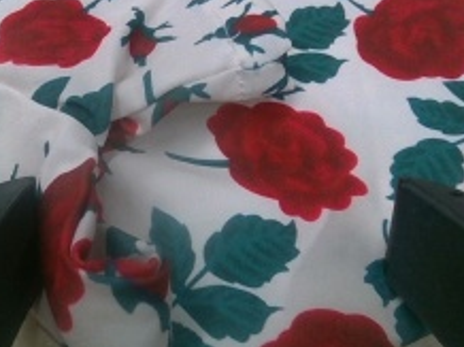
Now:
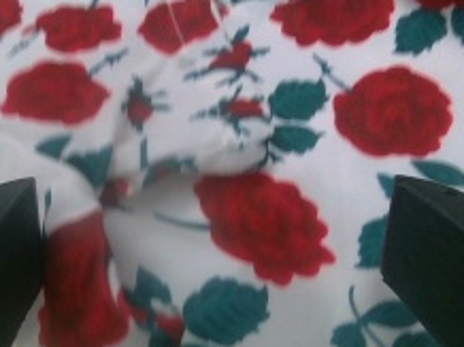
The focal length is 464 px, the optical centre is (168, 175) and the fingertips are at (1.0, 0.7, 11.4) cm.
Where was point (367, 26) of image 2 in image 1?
out of view
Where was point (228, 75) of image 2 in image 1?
out of view
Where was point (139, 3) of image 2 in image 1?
out of view
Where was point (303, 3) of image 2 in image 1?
out of view
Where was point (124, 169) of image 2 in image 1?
[129, 107]
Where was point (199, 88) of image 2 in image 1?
[204, 14]
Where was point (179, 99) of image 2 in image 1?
[184, 28]
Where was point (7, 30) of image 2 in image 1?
out of view
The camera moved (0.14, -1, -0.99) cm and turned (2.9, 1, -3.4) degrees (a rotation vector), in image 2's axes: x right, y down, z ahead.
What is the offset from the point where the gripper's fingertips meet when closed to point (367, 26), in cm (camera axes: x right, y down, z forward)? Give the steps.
Same point in image 1: out of view, so can't triangulate
Depth by eye ≈ 15.7 cm
Right of the camera = (x - centre x) * depth / focal length = (367 - 168) * 15.7 / 464 = 6.7 cm
Down from the camera = (y - centre y) * depth / focal length = (26 - 175) * 15.7 / 464 = -5.0 cm
Offset = (right, down, depth) - fingertips = (6.7, -5.0, 15.7) - (1.0, 0.7, 11.4) = (5.7, -5.7, 4.3) cm
Between the fingers? no
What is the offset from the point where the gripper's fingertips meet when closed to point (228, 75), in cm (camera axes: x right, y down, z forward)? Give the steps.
Same point in image 1: out of view, so can't triangulate
Depth by eye ≈ 13.5 cm
Right of the camera = (x - centre x) * depth / focal length = (228 - 168) * 13.5 / 464 = 1.7 cm
Down from the camera = (y - centre y) * depth / focal length = (75 - 175) * 13.5 / 464 = -2.9 cm
Offset = (right, down, depth) - fingertips = (1.7, -2.9, 13.5) - (1.0, 0.7, 11.4) = (0.7, -3.6, 2.1) cm
Between the fingers? no
